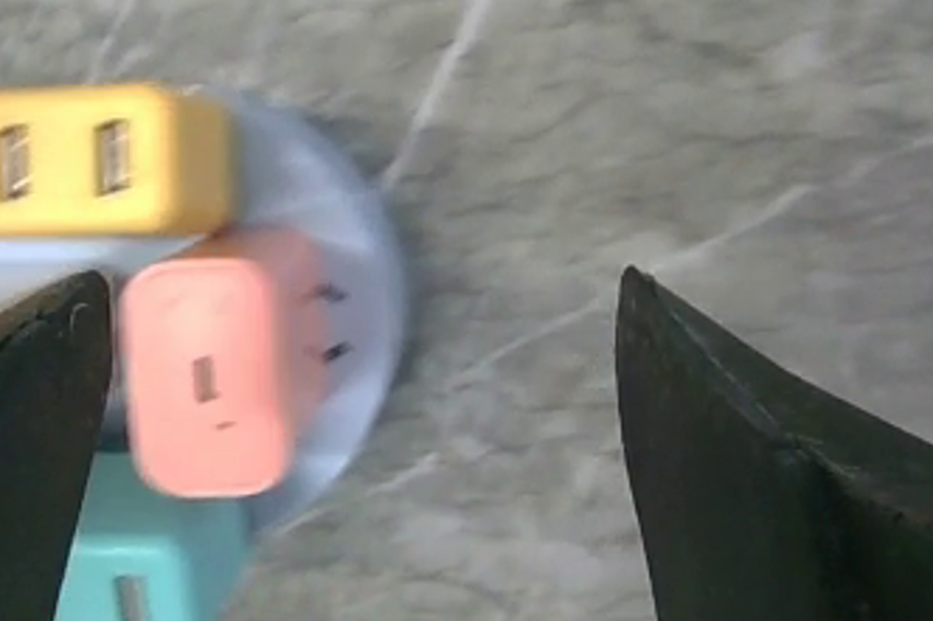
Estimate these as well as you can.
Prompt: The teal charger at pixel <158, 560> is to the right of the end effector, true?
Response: No

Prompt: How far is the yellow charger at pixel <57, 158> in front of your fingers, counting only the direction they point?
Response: 40 mm

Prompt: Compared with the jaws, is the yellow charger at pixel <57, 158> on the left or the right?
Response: Left

